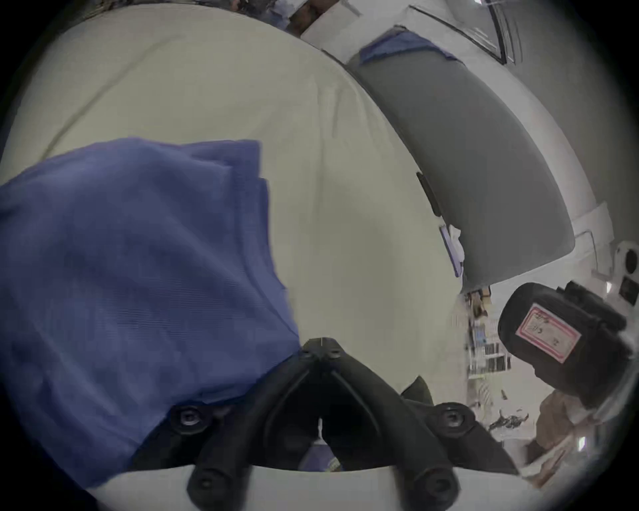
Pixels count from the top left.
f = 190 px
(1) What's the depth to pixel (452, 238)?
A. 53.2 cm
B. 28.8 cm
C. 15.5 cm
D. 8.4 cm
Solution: A
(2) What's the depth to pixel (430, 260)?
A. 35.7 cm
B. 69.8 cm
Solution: A
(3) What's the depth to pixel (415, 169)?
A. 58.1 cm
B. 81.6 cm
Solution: A
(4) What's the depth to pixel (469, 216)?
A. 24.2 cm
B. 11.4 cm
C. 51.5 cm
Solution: C
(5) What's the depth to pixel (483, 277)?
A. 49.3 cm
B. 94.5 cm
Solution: A
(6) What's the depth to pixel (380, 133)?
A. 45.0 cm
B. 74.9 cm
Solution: A
